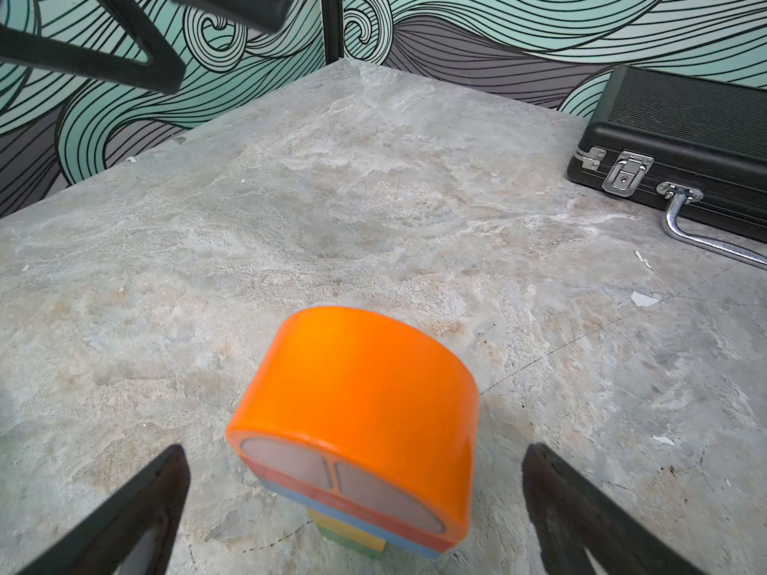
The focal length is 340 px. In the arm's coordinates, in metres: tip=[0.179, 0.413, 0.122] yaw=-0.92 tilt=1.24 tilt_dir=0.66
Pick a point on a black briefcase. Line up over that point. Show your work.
Black briefcase: pixel (707, 149)
Spot straight below the gripper: (352, 465)
Offset right in the picture ~ 0.320 m
Offset up in the picture ~ 0.260 m
Picture right, in the arm's axes = (cos(yaw), sin(yaw)) = (cos(-0.92), sin(-0.92)) = (0.606, -0.796)
Picture up, in the arm's axes = (-sin(yaw), cos(yaw)) = (0.796, 0.606)
Move = offset right * picture right + offset up * picture up = 0.320 * (0.606, -0.796) + 0.260 * (0.796, 0.606) = (0.401, -0.097) m
Target = tip + move = (0.179, 0.413) + (0.401, -0.097) = (0.580, 0.316) m
Length of the move = sqrt(0.401**2 + (-0.097)**2) = 0.413 m
Already lined up (within 0.02 m)? 0.413 >= 0.02, so no
